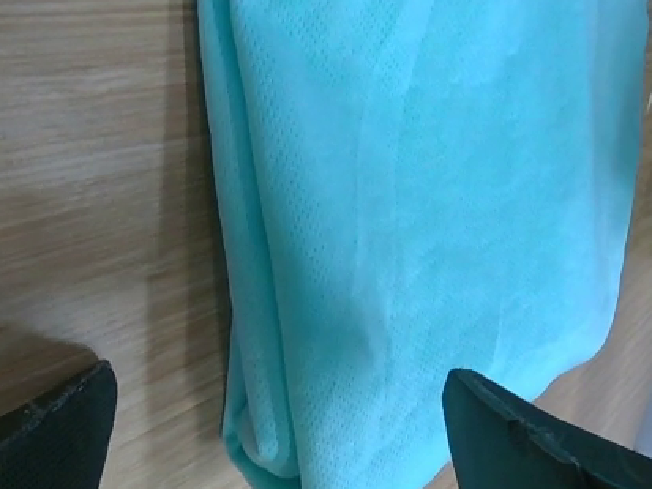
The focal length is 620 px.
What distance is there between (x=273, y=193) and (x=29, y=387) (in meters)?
0.070

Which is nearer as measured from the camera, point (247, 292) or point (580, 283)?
point (247, 292)

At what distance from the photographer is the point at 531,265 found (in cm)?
20.6

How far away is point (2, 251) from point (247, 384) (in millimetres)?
66

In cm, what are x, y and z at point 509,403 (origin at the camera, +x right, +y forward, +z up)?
(3.4, 11.5, -3.0)

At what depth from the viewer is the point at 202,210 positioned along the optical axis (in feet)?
0.514

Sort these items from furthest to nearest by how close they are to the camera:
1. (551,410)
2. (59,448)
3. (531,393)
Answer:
(551,410)
(531,393)
(59,448)

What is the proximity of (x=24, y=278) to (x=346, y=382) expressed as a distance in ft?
0.253

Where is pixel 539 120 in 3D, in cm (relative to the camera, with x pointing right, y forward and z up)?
(6.8, 20.4, 3.9)

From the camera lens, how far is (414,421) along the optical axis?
17.0 centimetres

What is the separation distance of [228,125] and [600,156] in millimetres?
159

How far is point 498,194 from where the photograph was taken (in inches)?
7.62

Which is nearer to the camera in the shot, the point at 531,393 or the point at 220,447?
the point at 220,447

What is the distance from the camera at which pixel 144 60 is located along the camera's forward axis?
5.29 inches

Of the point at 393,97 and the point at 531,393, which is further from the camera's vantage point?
the point at 531,393

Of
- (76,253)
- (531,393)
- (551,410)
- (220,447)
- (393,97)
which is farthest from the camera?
(551,410)

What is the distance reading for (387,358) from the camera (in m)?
0.160

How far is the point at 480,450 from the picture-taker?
12.1cm

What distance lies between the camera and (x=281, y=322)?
0.481 ft

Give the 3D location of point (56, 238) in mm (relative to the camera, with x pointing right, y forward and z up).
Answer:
(-57, 128, 1)

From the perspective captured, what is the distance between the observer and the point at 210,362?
0.568 feet

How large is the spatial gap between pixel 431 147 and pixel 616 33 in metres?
0.120

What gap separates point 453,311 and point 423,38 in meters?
0.074
